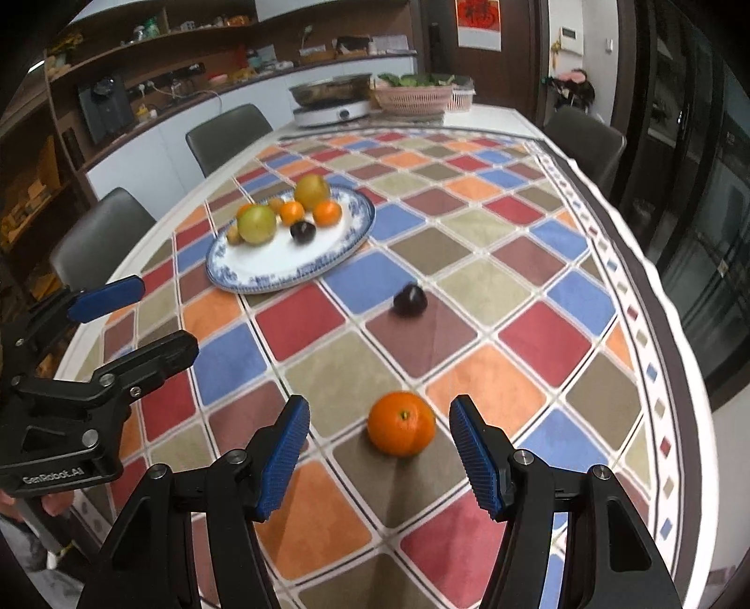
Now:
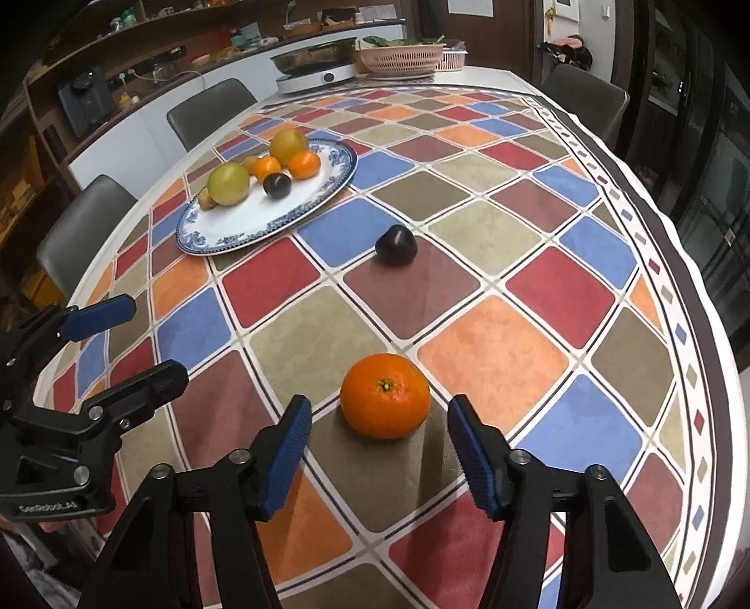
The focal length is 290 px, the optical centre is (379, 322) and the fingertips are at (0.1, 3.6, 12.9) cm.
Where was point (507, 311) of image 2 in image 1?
[498, 357]
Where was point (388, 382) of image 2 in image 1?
[404, 411]
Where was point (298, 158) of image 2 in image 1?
[322, 207]
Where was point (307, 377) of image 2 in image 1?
[335, 407]
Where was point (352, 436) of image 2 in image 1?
[373, 453]
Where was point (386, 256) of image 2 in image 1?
[401, 309]
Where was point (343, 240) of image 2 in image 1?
[364, 290]
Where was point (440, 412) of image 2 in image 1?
[443, 436]
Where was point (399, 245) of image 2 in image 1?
[413, 301]
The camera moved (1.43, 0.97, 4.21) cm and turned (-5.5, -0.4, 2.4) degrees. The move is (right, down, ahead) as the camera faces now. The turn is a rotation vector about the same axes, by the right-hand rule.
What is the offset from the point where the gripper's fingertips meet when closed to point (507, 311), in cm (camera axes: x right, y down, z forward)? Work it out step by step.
In image 1: (498, 357)
Lens distortion: too large to triangulate
Estimated depth ≈ 16.5 cm
Right of the camera ≈ 7.8 cm
Down from the camera ≈ -0.7 cm
From the fingertips = (right, down, depth) - fingertips = (7.8, -0.7, 16.5) - (0.1, 3.6, 12.9) = (7.7, -4.3, 3.6) cm
If I closed now, would that point be between the fingertips? no
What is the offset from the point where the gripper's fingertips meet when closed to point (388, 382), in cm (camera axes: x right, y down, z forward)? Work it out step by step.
In image 1: (404, 411)
Lens distortion: too large to triangulate
Estimated depth ≈ 11.7 cm
Right of the camera = (x - centre x) × depth / focal length = (388 - 379) × 11.7 / 290 = 0.4 cm
Down from the camera = (y - centre y) × depth / focal length = (382 - 322) × 11.7 / 290 = 2.4 cm
From the fingertips = (right, down, depth) - fingertips = (0.4, 2.4, 11.7) - (0.1, 3.6, 12.9) = (0.3, -1.2, -1.2) cm
If I closed now, would that point be between the fingertips? maybe
